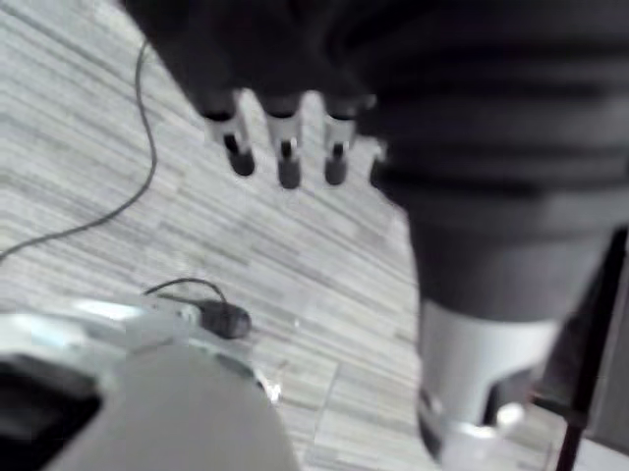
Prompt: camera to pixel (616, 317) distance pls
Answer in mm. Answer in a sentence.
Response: Measured from the camera, pixel (616, 317) is 698 millimetres away.

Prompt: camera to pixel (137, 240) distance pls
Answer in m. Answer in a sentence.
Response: From the viewpoint of this photo, pixel (137, 240) is 0.481 metres away.

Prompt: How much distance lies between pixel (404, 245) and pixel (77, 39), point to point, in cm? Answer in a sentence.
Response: Pixel (77, 39) lies at a distance from pixel (404, 245) of about 70.1 centimetres.

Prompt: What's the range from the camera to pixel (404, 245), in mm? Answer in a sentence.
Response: Looking through the camera, pixel (404, 245) is about 694 millimetres away.

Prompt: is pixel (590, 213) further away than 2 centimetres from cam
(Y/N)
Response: Y

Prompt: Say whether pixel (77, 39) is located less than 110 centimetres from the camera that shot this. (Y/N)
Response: Y

